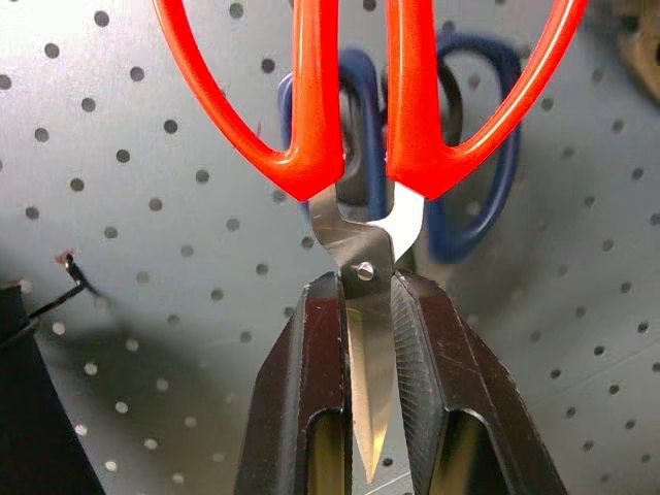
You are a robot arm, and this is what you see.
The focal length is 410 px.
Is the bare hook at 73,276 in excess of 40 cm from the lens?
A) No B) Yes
A)
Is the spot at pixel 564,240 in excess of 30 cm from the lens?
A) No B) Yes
A)
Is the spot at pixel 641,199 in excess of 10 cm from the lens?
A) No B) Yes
B)
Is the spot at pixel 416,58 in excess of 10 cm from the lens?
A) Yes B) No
B)
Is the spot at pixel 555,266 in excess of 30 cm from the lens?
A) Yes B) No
B)
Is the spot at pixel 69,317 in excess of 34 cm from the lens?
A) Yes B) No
B)
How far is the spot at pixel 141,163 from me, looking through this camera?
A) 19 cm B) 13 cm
A)
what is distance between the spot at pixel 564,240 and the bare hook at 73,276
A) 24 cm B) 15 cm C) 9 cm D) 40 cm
A)
